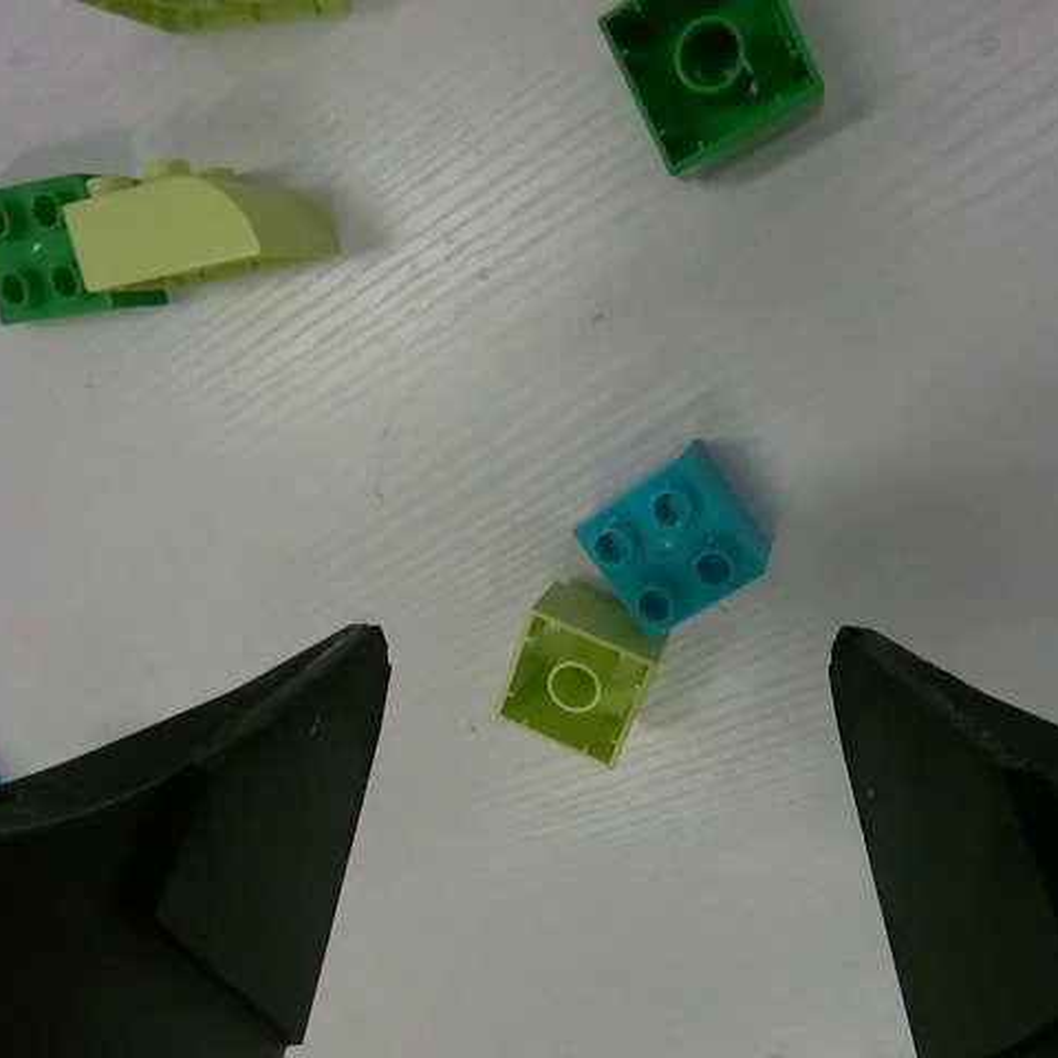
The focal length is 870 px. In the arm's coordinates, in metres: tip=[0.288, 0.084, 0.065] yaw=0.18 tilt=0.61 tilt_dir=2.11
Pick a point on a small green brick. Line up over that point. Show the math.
Small green brick: pixel (18, 221)
Spot straight below the gripper: (659, 561)
Offset right in the picture ≈ -0.157 m
Offset up in the picture ≈ 0.076 m
Picture right, in the arm's axes = (cos(yaw), sin(yaw)) = (cos(0.18), sin(0.18)) = (0.984, 0.179)
Picture up, in the arm's axes = (-sin(yaw), cos(yaw)) = (-0.179, 0.984)
Move = offset right × picture right + offset up × picture up = -0.157 × (0.984, 0.179) + 0.076 × (-0.179, 0.984) = (-0.168, 0.047) m
Goal = tip + move = (0.288, 0.084) + (-0.168, 0.047) = (0.120, 0.131) m
Distance to move = √((-0.168)² + 0.047²) = 0.174 m
Lined up to begin with (within 0.02 m)? 0.174 ≥ 0.02, so no
